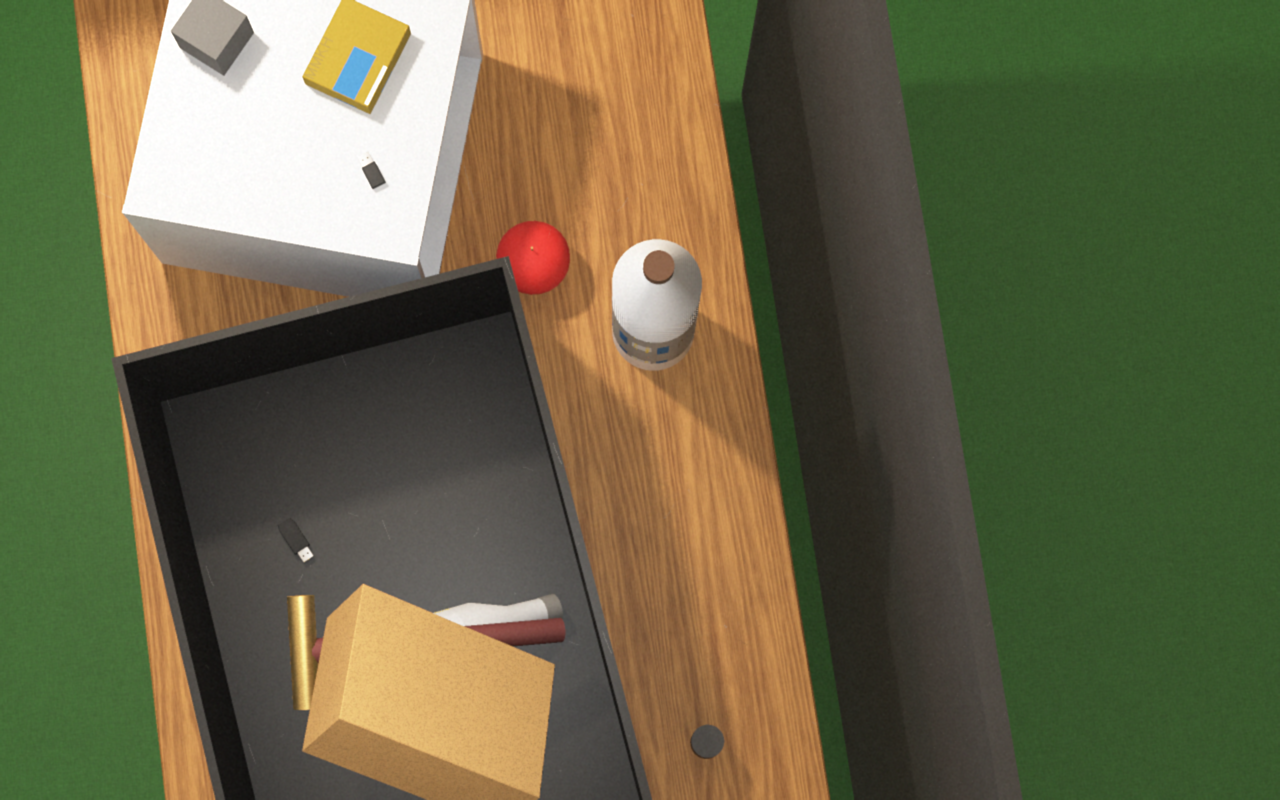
is the bottle near (655, 304) further away than 400 cm from cam
no
Less than 160 cm between the lens and the cylinder near (707, 741)?
no
How far away does the box near (428, 703) sit from the point where this was shot?
238 cm
how about the block near (212, 33), is it farther than 370 cm from the camera
no
Can you tell me which is farther away, the spot at (193, 608) or the spot at (34, 73)?
the spot at (34, 73)
Along the viewing direction, how far away is the spot at (327, 591)?
267 cm
Between the bottle near (655, 304) and the cylinder near (707, 741), how far is it?
47 cm
